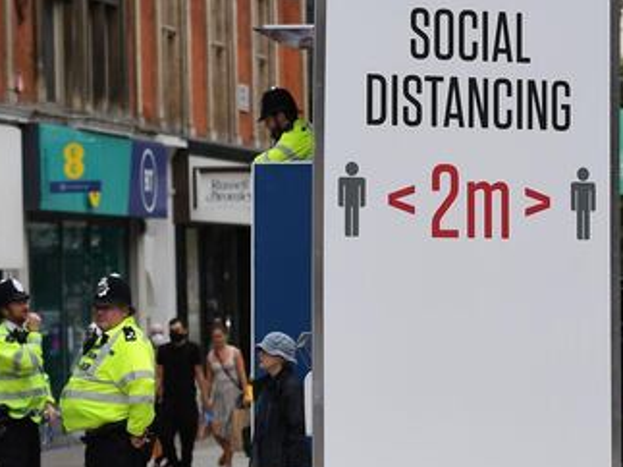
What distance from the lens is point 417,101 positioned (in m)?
8.32

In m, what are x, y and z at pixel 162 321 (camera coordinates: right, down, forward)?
(-2.25, 1.33, 37.96)

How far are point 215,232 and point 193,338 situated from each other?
2379mm

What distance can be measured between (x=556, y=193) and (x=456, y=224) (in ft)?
1.19

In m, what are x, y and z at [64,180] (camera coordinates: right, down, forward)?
(-3.26, -0.70, 33.08)

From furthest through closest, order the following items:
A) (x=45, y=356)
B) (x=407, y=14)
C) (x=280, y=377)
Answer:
(x=45, y=356)
(x=280, y=377)
(x=407, y=14)

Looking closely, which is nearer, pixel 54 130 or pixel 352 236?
pixel 352 236

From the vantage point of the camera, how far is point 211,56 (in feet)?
137

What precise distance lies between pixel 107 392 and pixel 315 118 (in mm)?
6338

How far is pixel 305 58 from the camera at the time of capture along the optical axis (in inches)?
1723

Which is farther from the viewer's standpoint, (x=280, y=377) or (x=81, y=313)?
(x=81, y=313)

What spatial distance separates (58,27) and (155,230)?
4783 millimetres

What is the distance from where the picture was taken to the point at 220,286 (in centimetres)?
4317

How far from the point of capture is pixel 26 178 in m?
32.4

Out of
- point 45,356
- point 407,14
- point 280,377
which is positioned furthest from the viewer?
point 45,356

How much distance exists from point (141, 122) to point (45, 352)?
5.70m

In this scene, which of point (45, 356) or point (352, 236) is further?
point (45, 356)

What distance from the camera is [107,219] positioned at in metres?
36.1

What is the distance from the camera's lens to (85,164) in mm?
33720

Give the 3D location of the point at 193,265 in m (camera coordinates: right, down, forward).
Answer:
(-1.93, 0.52, 41.03)

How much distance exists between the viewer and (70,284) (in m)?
34.4

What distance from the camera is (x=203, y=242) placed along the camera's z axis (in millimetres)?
41862

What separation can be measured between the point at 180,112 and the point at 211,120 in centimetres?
196
